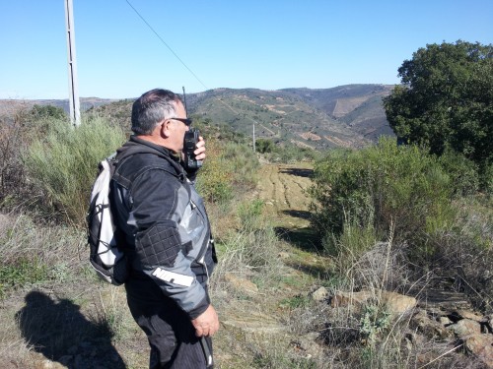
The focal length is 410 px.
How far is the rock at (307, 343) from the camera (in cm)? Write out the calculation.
Edges: (291, 345), (320, 345)
Real size ≈ 24.1 cm
Size in pixels = 320 - 291 = 29 px
Depth = focal length * real size / size in pixels = 410 * 24.1 / 29 = 340.7 cm
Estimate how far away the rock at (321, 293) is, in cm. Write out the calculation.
Edges: (310, 294), (329, 294)
Real size ≈ 19.7 cm
Size in pixels = 329 - 310 = 19 px
Depth = focal length * real size / size in pixels = 410 * 19.7 / 19 = 425.1 cm
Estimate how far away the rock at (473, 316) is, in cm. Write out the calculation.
Edges: (457, 311), (487, 319)
Real size ≈ 27.5 cm
Size in pixels = sqrt((487 - 457)^2 + (319 - 311)^2) = 31 px
Depth = focal length * real size / size in pixels = 410 * 27.5 / 31 = 363.7 cm
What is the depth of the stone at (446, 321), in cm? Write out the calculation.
Edges: (439, 321), (453, 322)
Real size ≈ 12.1 cm
Size in pixels = sqrt((453 - 439)^2 + (322 - 321)^2) = 14 px
Depth = focal length * real size / size in pixels = 410 * 12.1 / 14 = 354.4 cm
